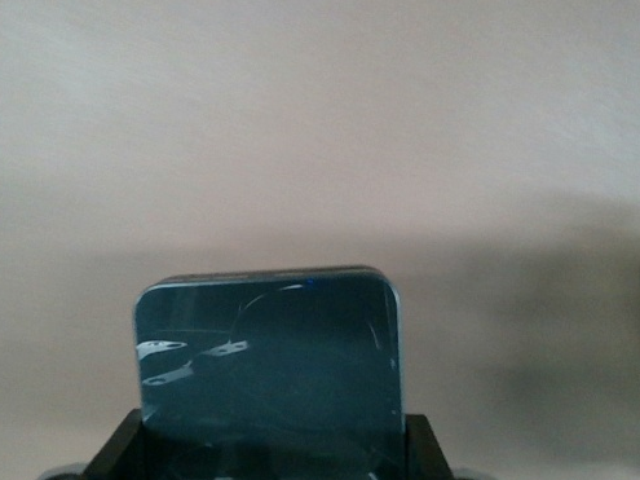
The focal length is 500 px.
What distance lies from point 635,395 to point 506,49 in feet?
0.607

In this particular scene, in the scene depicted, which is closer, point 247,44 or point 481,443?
point 247,44

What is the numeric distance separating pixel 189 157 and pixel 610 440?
0.256m

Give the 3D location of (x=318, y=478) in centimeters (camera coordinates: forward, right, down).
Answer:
(13.8, 0.0, 6.7)

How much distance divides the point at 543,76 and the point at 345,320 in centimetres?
16.5

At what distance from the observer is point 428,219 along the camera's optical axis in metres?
0.235

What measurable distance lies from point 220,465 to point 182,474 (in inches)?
0.46

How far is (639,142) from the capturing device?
23.5 centimetres

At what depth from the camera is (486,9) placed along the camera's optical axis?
0.223 metres

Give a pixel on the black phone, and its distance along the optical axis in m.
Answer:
(269, 378), 0.137 m

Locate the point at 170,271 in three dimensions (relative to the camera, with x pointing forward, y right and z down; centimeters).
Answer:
(23.2, -7.0, 1.5)

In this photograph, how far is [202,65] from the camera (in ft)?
0.721

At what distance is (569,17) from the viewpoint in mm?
225

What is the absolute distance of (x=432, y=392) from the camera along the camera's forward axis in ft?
0.814

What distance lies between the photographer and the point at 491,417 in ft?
0.826

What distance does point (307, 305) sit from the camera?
135 mm

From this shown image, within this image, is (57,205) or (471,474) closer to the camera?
(57,205)
